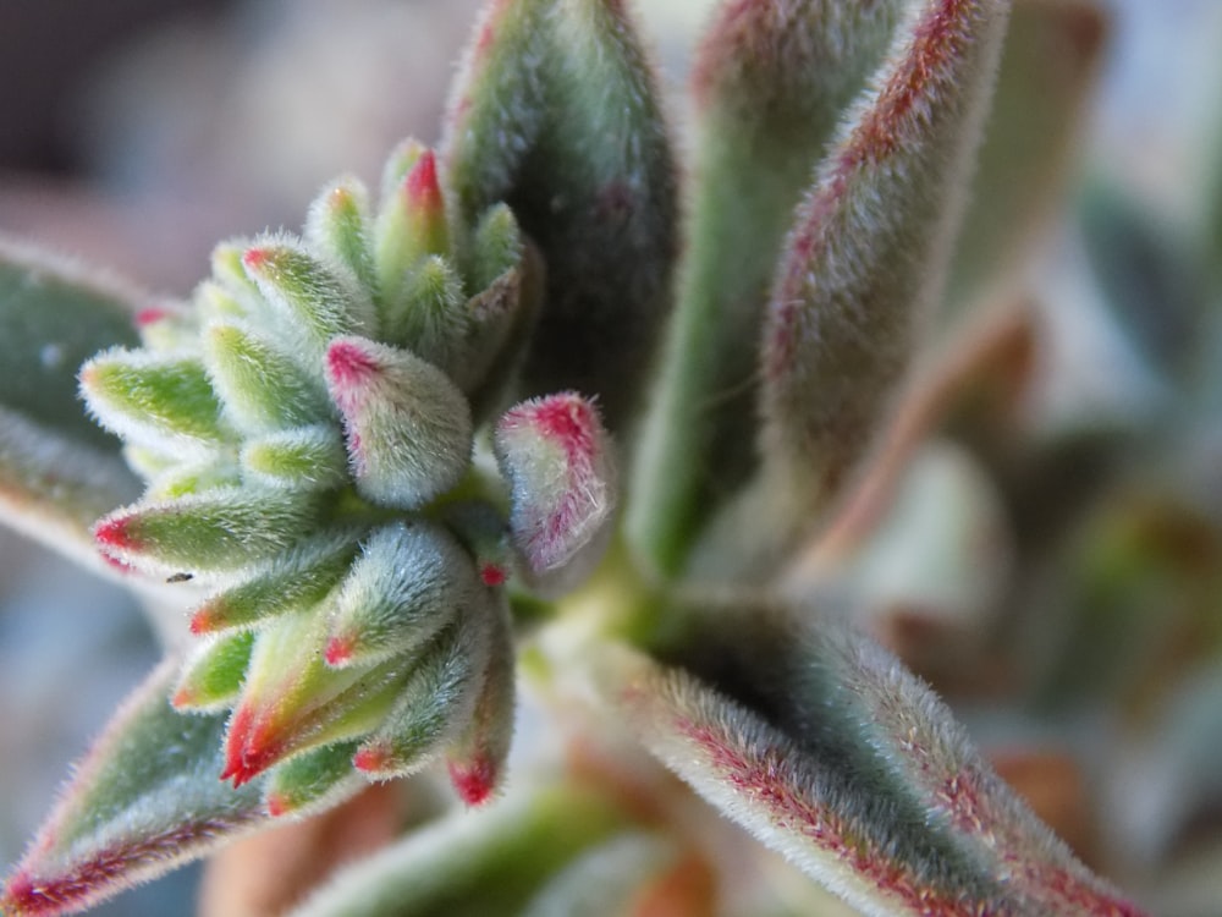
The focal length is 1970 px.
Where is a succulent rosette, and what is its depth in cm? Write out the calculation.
Location: (350, 484)
Endpoints: (350, 783), (354, 181)
Size in pixels = sqrt((354 - 350)^2 + (783 - 181)^2) = 602 px
Real size ≈ 2.8 cm
Depth = focal length * real size / size in pixels = 1970 * 2.8 / 602 = 9.2 cm
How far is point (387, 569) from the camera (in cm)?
8.8
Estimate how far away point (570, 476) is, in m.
0.09
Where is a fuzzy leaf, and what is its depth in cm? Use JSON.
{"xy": [204, 528], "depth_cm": 8.8}
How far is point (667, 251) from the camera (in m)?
0.10
